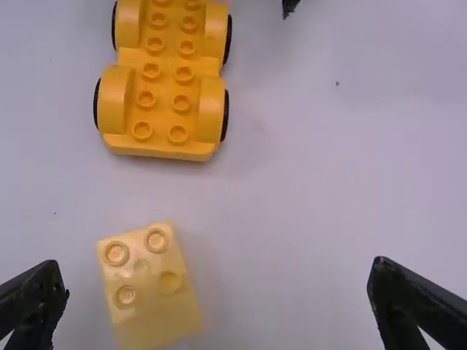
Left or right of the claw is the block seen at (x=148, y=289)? left
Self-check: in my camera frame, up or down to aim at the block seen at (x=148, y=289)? down
